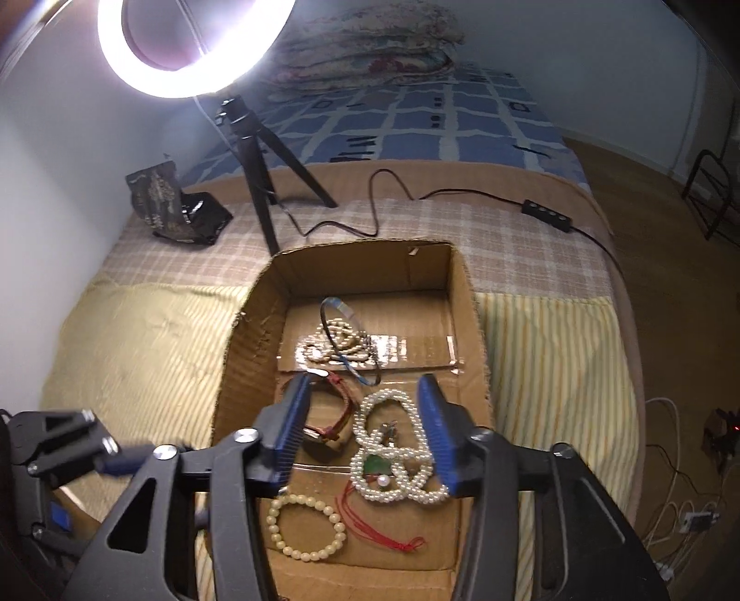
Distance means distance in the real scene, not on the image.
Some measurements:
The vector from the spot at (234, 200) to the spot at (262, 193) has a length of 189 mm.
The vector from the spot at (243, 223) to the spot at (355, 399) has a length of 323 mm.
The vector from the spot at (224, 263) to the spot at (466, 328) has a length of 310 mm.
From the viewpoint of this photo, the spot at (243, 223) is 391 mm away.
